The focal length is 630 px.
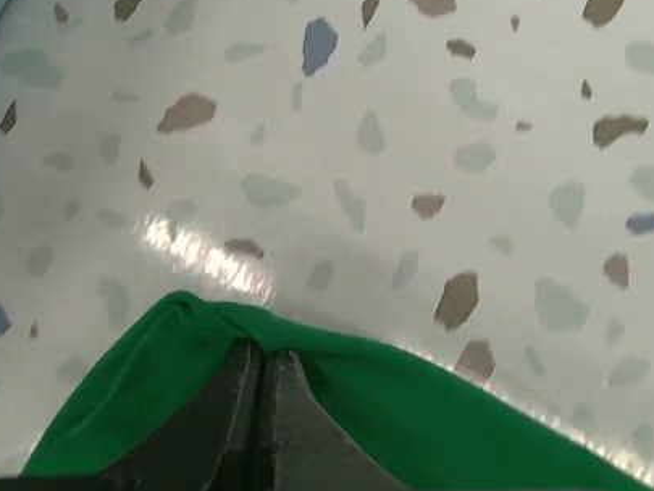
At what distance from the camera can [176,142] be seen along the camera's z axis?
0.741ft

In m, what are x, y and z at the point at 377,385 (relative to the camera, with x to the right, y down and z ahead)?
(0.016, 0.046, 0.206)

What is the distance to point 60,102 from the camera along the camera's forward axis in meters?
0.230

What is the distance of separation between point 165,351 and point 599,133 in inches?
6.53

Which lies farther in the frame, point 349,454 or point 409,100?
point 409,100

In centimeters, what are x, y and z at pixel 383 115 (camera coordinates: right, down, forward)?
(2.0, -4.6, 22.5)

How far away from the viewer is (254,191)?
22.2 cm

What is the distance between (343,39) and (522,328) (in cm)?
12.0

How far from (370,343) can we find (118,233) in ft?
0.318

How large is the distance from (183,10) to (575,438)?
0.669 ft

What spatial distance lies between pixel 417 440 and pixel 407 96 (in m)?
0.118

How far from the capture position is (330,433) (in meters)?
0.091

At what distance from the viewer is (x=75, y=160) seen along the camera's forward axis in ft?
0.743

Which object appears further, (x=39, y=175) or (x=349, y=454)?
(x=39, y=175)

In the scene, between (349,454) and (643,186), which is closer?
(349,454)

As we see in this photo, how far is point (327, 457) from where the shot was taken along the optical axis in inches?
3.20

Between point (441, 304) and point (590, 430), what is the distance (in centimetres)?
6.3

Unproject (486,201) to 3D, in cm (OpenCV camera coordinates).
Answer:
(5.5, -1.5, 21.9)

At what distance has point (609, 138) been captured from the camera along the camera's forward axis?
221 millimetres

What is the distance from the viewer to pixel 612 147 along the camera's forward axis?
0.220 m

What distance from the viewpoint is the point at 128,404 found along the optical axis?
205 mm
